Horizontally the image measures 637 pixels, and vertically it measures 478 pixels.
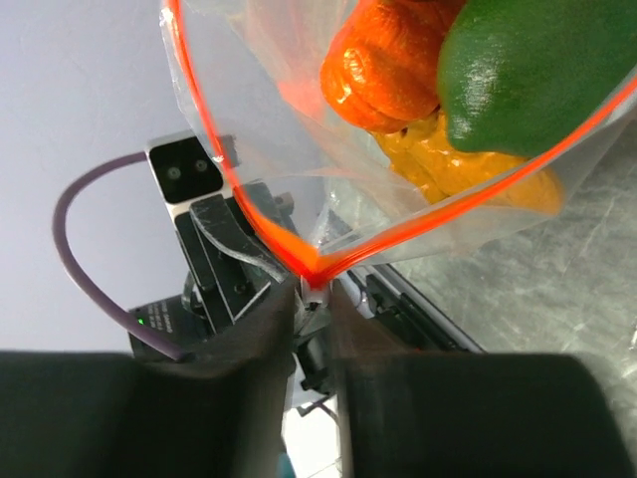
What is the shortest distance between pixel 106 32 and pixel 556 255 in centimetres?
57.4

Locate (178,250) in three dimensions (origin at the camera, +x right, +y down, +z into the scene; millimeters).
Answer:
(-248, 22, 657)

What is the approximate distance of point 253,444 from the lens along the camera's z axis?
6.5cm

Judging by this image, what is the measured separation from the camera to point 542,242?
276mm

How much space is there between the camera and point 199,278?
232 mm

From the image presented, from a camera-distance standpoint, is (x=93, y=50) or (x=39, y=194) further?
(x=39, y=194)

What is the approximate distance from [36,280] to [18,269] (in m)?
0.028

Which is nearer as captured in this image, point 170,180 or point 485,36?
point 485,36

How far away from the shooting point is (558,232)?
0.856 feet

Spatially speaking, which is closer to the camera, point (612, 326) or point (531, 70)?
point (531, 70)

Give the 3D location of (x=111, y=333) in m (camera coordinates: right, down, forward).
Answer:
(-0.374, 0.167, 0.676)

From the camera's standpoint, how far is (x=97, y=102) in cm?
52.9

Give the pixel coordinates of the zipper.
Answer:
[274,244]

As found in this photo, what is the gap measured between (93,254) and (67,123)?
0.199 meters

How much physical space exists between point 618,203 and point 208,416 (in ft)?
0.821

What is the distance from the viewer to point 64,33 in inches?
19.14

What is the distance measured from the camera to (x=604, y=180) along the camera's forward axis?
8.72 inches

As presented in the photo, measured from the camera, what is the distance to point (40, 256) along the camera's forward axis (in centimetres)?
58.2
